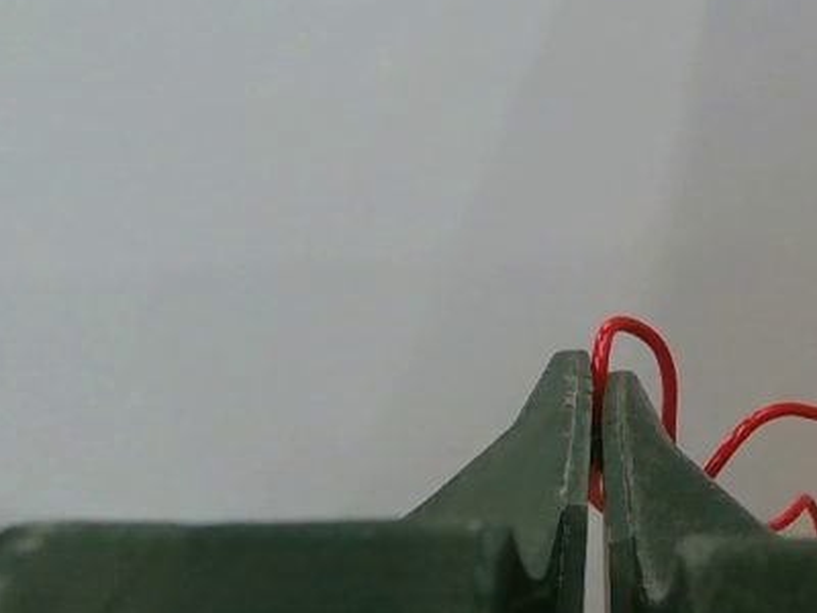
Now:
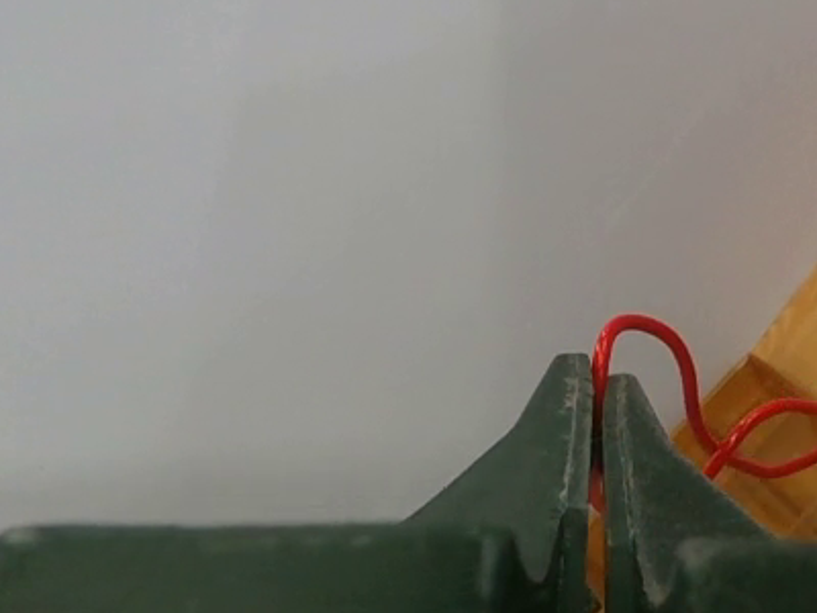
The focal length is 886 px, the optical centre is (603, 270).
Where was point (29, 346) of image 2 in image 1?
[234, 439]
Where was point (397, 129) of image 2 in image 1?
[567, 309]
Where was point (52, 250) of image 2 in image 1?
[274, 361]
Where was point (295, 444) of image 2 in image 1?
hidden
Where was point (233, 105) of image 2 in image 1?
[443, 267]
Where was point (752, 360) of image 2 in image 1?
out of view
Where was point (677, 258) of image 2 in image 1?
[787, 466]
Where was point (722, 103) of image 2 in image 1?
out of view
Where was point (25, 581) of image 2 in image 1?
on the gripper
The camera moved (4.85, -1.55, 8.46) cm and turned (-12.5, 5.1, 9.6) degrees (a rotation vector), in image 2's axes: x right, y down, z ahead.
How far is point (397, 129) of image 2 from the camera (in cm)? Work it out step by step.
Match in image 1: (567, 309)
Lens distortion: small
Corrected for the turn = (567, 309) rotated by (12.5, -5.1, -9.6) degrees = (477, 127)
Shift in x = 477 - 397 = 80 px
Pixels from centre = 477 - 603 = -126 px
Depth = (focal length × move right - pixels from centre × move ahead) / shift = (886 × 4.85 - (-126) × 8.46) / 80 = (4297.1 - (-1065.96)) / 80 = 5363.06 / 80 = 67.0 cm
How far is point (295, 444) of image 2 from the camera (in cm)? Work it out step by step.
Match in image 1: hidden, so can't triangulate
Estimated depth ≈ 67.7 cm
